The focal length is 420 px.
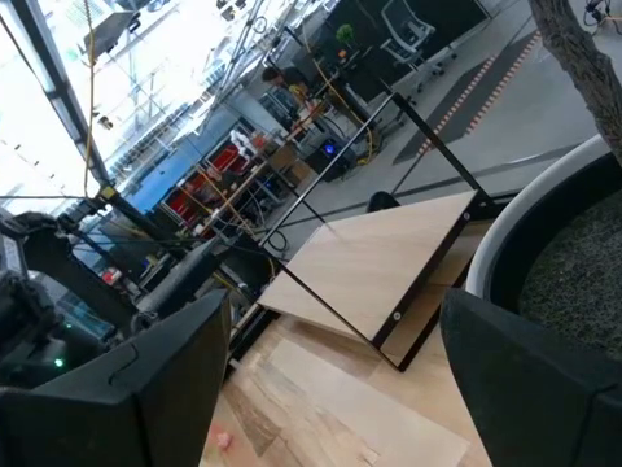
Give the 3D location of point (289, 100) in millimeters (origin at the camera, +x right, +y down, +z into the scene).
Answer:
(-218, -1333, 4217)

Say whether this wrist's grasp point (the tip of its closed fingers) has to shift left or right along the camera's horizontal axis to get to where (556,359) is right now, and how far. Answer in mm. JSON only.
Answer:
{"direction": "right", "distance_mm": 32}

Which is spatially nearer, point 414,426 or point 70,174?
point 414,426

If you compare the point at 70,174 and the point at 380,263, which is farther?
the point at 70,174

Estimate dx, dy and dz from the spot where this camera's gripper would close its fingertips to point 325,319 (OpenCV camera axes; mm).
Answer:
(10, 81, 381)

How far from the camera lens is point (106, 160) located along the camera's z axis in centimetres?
398.6

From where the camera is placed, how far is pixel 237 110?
4.223 metres

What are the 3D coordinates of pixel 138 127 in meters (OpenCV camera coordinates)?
(-1.688, -1.029, 4.030)

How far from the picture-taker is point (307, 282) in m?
0.615

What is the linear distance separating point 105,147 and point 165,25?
1284 millimetres

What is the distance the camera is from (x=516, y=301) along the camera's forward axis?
0.582 feet

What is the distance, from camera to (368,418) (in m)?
0.385

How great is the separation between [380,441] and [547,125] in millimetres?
2469

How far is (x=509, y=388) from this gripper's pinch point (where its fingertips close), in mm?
44

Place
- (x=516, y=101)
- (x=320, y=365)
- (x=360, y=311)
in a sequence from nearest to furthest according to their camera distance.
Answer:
(x=360, y=311) → (x=320, y=365) → (x=516, y=101)

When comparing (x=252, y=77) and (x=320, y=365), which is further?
(x=252, y=77)

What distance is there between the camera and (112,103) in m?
3.948

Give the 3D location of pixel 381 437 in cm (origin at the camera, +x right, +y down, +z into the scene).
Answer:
(6.0, 17.3, 35.6)

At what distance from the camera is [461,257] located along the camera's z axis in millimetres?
452

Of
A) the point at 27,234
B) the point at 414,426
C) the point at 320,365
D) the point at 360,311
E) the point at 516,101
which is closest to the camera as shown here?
the point at 414,426

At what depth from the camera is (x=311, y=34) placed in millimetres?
4012

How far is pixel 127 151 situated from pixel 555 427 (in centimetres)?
444.2

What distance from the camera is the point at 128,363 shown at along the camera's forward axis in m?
0.065

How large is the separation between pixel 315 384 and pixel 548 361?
46.0 cm

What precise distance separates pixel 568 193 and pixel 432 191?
8.571ft

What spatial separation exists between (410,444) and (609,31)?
3006mm

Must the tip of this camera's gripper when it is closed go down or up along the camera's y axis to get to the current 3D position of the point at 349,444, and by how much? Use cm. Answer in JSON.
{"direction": "down", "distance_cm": 17.1}
